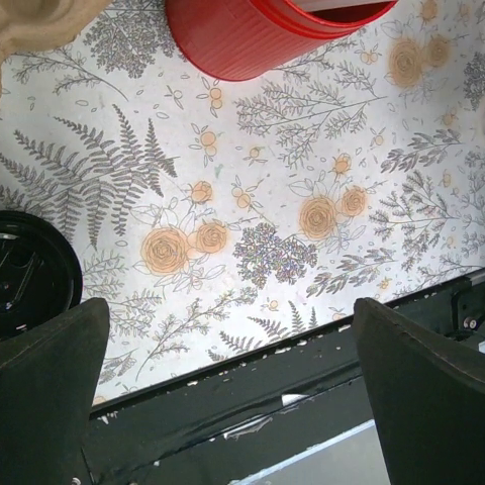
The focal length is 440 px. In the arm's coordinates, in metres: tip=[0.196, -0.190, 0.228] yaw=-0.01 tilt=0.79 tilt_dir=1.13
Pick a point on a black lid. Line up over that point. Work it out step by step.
Black lid: at (0, 275)
Going straight down, the gripper lands at: (131, 227)
Offset right in the picture ≈ -0.091 m
Offset up in the picture ≈ -0.021 m
Picture right, in the arm's axes = (cos(yaw), sin(yaw)) = (cos(-0.01), sin(-0.01)) = (1.000, -0.010)
Picture up, in the arm's axes = (-sin(yaw), cos(yaw)) = (0.010, 1.000)
Move = offset right × picture right + offset up × picture up = -0.091 × (1.000, -0.010) + (-0.021) × (0.010, 1.000) = (-0.091, -0.020) m
Target = tip + move = (0.196, -0.190) + (-0.091, -0.020) = (0.105, -0.210) m
Length of the move = √((-0.091)² + (-0.020)²) = 0.093 m
Already lined up (within 0.02 m)? 0.093 ≥ 0.02, so no
